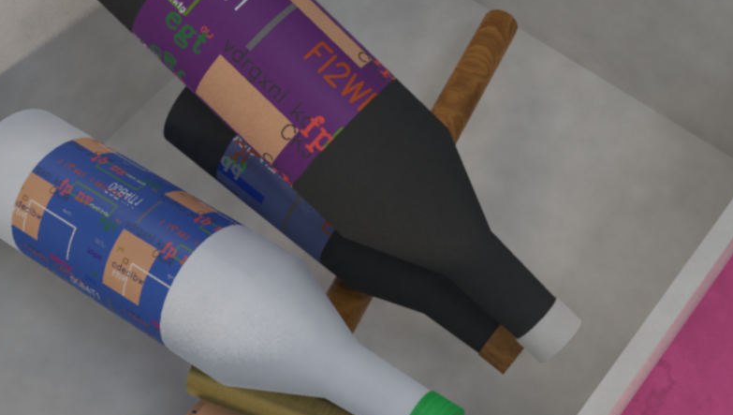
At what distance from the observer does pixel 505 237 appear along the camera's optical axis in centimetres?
79.2

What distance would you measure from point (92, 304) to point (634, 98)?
40.6 centimetres

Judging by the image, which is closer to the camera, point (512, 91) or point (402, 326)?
point (402, 326)

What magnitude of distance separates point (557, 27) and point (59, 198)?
395 mm

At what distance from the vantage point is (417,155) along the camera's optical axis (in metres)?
0.56

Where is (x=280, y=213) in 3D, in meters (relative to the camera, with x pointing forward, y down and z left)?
(0.639, 0.003, 0.047)

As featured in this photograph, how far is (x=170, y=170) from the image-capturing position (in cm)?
81.3

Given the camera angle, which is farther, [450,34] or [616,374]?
[450,34]

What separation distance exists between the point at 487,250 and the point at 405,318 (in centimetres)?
19.4

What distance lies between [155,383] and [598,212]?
316mm

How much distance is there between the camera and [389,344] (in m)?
0.75

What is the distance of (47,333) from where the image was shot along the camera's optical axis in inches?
29.66

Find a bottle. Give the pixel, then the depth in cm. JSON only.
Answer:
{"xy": [337, 132], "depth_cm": 55.4}

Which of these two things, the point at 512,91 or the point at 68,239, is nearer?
the point at 68,239

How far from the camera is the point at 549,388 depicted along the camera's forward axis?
2.431 feet

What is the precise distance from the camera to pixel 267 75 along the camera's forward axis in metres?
0.55

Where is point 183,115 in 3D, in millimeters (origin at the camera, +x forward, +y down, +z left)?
(647, -50, 100)

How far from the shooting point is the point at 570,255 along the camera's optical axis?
2.580 ft
